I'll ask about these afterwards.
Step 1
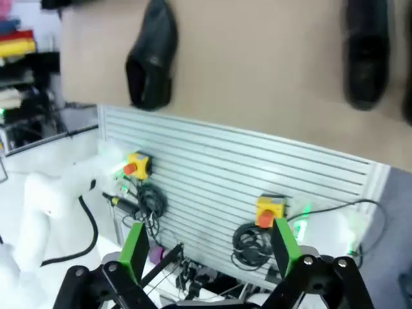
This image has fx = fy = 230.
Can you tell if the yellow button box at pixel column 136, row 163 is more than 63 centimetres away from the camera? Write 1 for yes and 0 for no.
1

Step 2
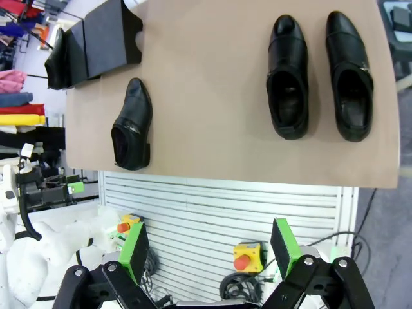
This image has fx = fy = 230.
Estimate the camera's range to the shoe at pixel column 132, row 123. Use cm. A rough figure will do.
61

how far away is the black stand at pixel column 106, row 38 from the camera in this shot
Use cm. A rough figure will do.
64

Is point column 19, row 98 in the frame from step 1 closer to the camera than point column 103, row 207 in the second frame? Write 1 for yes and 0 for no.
0

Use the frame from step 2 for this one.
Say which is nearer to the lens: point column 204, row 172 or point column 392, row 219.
point column 204, row 172

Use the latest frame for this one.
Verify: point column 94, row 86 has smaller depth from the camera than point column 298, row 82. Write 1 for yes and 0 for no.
0

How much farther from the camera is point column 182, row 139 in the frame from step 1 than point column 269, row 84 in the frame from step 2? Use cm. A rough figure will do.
34

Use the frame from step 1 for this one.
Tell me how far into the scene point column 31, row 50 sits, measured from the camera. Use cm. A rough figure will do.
124

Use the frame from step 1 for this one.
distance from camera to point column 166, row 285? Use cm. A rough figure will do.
89

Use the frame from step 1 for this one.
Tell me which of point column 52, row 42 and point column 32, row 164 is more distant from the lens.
point column 52, row 42

